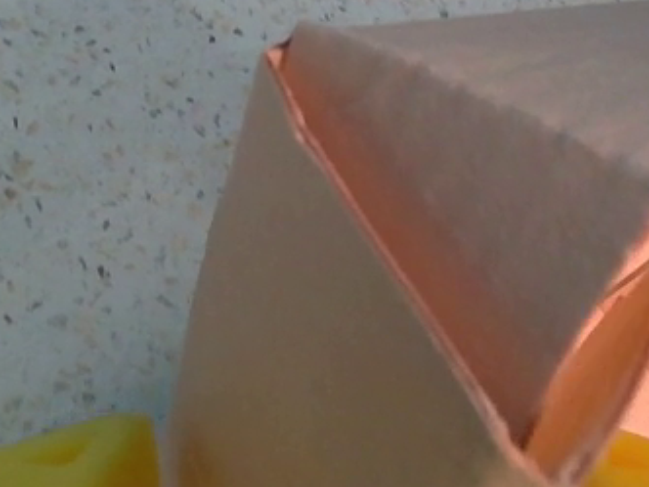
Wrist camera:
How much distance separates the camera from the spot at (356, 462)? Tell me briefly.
Seen from the camera, the spot at (356, 462) lies at a depth of 2.6 in.
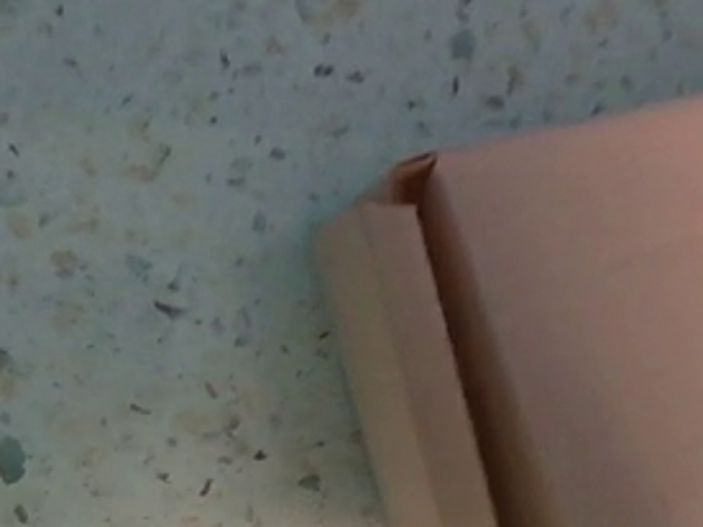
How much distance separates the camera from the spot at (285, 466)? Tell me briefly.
Seen from the camera, the spot at (285, 466) lies at a depth of 5.5 in.
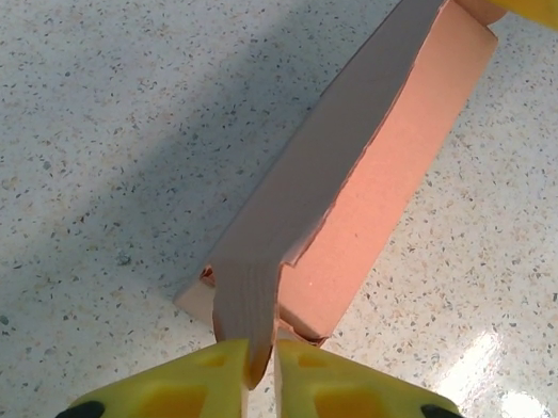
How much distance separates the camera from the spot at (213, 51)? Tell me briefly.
Seen from the camera, the spot at (213, 51) lies at a depth of 10.7 in.
